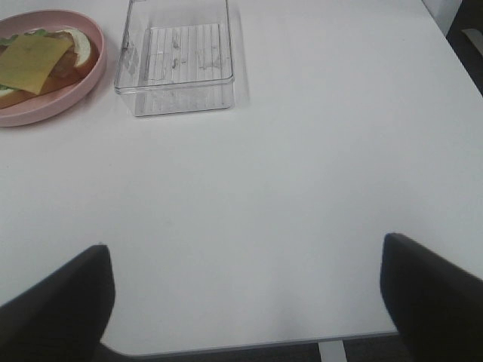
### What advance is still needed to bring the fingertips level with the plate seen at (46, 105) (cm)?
33.1 cm

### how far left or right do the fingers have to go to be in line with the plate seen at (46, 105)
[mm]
Left: 214 mm

